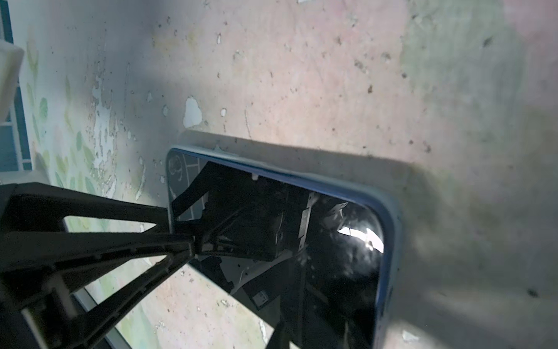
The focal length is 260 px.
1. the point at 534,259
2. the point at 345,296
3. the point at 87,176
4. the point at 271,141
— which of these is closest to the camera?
the point at 534,259

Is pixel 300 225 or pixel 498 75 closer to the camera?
pixel 498 75

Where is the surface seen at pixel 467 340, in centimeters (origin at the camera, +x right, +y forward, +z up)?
(6.6, 8.1, -5.5)

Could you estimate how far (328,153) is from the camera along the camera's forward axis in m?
0.11

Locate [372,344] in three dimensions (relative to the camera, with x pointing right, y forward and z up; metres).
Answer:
(0.037, 0.097, -0.063)

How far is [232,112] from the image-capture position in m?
0.15

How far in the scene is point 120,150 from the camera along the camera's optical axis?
256 mm

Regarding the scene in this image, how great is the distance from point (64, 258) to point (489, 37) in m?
0.16

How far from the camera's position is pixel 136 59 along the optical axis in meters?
0.21

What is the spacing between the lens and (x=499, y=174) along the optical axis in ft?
0.23

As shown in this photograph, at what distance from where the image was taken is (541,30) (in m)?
0.06

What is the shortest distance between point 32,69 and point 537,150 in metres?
0.55

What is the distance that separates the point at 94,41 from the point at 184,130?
151mm

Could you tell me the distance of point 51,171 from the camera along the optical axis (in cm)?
42.6

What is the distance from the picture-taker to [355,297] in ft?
0.31

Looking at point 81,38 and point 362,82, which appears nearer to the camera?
point 362,82

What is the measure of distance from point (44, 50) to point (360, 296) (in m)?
0.45

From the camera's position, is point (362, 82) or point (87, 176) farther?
point (87, 176)

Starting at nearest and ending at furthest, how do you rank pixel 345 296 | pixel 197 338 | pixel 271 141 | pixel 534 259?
pixel 534 259 < pixel 345 296 < pixel 271 141 < pixel 197 338

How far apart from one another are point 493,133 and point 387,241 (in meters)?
0.05

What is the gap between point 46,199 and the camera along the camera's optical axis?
0.14 m

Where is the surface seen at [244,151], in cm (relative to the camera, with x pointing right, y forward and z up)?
(-1.7, 14.7, 1.1)

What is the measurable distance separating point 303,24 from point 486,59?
7.1 centimetres
